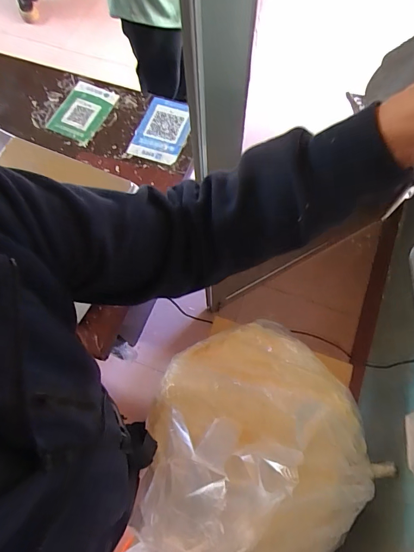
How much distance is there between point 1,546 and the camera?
186mm

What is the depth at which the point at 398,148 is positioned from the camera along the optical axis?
238 millimetres

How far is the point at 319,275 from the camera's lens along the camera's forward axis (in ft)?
5.218

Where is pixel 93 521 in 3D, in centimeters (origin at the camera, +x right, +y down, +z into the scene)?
(-10.1, 21.8, 32.6)

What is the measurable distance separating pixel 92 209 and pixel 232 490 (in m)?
0.639

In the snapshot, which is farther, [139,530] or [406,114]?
[139,530]

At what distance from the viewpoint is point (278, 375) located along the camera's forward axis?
33.69 inches

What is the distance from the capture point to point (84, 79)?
3.282 feet

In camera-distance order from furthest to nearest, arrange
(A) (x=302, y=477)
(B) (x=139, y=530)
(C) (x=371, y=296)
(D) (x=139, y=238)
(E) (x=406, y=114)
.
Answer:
(C) (x=371, y=296)
(A) (x=302, y=477)
(B) (x=139, y=530)
(D) (x=139, y=238)
(E) (x=406, y=114)

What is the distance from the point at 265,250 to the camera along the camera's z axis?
33.4 cm

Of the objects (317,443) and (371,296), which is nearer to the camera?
(317,443)

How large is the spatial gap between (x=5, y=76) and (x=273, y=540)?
1.321 metres

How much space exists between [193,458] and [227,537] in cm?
14.9

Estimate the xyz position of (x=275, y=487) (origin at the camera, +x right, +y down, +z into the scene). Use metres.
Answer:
(0.127, 0.394, 0.685)

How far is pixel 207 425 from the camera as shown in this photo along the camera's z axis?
2.851 ft

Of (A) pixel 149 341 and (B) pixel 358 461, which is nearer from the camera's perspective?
(B) pixel 358 461

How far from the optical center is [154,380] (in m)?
1.461

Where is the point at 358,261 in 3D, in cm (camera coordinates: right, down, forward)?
(62.5, -6.2, 151.5)

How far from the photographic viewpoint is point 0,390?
20.3 centimetres

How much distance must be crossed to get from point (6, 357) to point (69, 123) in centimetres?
90.1

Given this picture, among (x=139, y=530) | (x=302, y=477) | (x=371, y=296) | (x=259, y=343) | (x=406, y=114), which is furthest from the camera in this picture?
(x=371, y=296)

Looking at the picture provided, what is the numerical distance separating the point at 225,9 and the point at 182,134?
1.049ft

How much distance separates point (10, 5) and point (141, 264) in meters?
2.536
